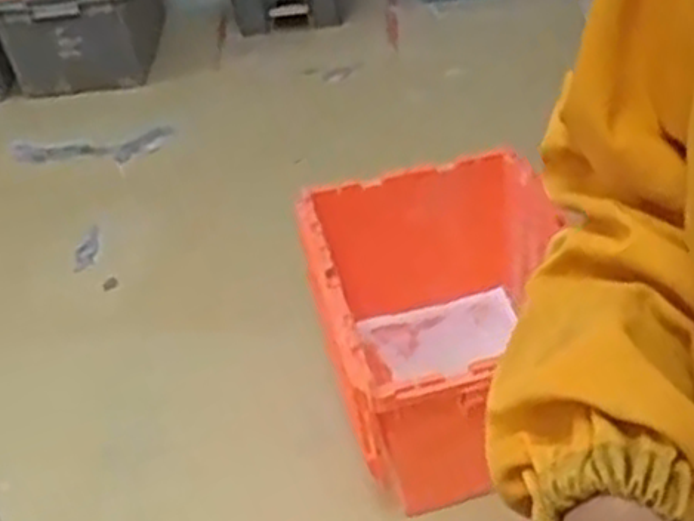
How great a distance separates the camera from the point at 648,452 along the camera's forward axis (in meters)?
0.33

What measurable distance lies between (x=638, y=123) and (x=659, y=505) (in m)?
0.15

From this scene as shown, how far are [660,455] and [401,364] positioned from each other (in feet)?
5.88

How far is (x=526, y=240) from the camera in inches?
77.64

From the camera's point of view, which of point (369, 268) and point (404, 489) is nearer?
point (404, 489)

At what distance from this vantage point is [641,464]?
0.32m

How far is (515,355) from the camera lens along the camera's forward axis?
406mm

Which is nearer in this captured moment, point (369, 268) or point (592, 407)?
point (592, 407)

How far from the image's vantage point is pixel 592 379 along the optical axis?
1.143 feet

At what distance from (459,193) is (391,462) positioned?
66.6 cm

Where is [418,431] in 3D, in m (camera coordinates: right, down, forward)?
(0.113, 0.271, 1.638)

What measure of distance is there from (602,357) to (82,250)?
2435 mm

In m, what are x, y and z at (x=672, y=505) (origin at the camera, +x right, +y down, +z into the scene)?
(0.102, 0.077, 0.318)

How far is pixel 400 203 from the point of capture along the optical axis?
2079 mm

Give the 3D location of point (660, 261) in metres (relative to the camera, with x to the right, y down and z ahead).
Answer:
(0.115, 0.000, 0.376)

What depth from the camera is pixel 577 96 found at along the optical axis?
0.40m

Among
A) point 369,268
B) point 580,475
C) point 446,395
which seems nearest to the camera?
point 580,475

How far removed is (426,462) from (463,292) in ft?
2.05

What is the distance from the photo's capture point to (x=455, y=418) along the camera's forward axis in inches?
65.66

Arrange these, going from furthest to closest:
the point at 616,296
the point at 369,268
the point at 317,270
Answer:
the point at 369,268, the point at 317,270, the point at 616,296

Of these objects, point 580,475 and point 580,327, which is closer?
point 580,475

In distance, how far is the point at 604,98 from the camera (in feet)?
1.30

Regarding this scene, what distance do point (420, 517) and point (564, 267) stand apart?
1.41m
